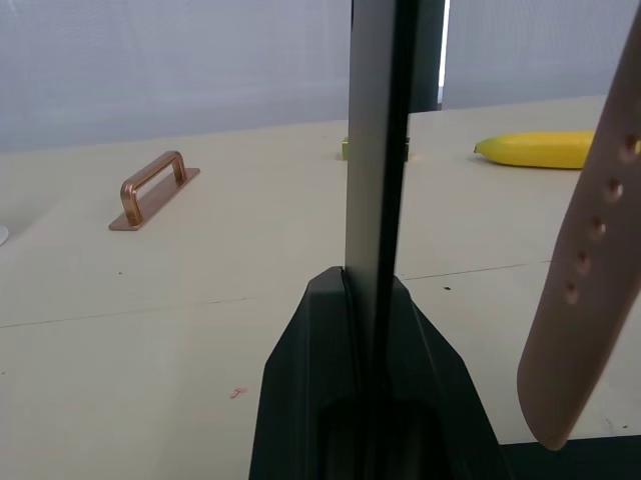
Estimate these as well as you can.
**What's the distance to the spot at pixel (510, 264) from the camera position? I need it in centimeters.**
Close to 25.0 cm.

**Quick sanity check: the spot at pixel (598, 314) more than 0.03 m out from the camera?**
yes

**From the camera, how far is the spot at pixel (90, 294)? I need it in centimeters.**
I'd say 25.9 cm.

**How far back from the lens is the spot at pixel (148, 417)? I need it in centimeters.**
17.3 cm, roughly.

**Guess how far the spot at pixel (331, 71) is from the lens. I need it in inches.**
About 27.4 in.

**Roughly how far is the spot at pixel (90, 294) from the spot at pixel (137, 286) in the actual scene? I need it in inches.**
approx 1.2 in

